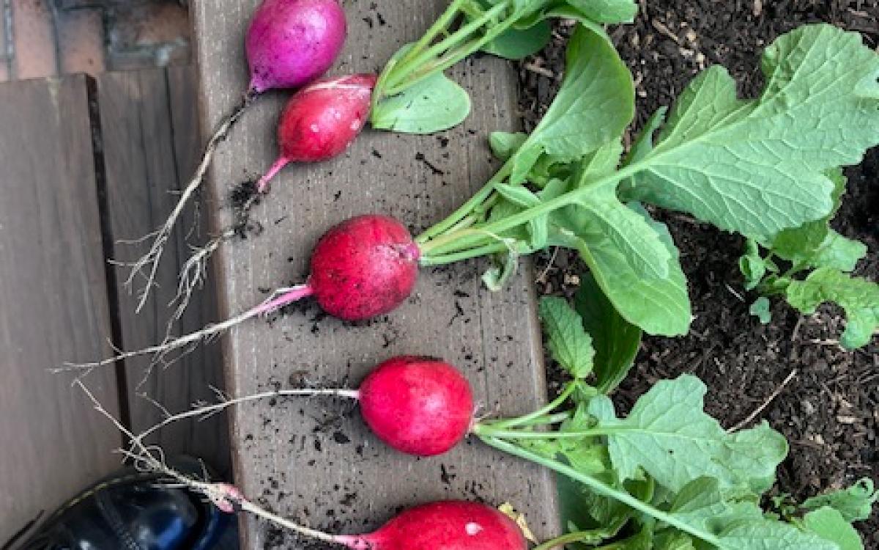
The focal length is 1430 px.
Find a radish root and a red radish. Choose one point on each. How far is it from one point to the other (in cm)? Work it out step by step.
Radish root: pixel (198, 485), depth ~ 58.6 cm
Red radish: pixel (335, 281), depth ~ 57.8 cm
Difference in the image plane ~ 10.2 cm
Depth difference = 58.6 - 57.8 = 0.8 cm
Straight-line distance = sqrt(difference in the image plane**2 + depth difference**2) = sqrt(10.2**2 + 0.8**2) = 10.2 cm
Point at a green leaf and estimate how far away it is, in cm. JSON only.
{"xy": [690, 441], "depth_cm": 60.5}
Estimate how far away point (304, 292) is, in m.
0.584
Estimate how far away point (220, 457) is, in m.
0.732
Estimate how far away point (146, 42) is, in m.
0.775
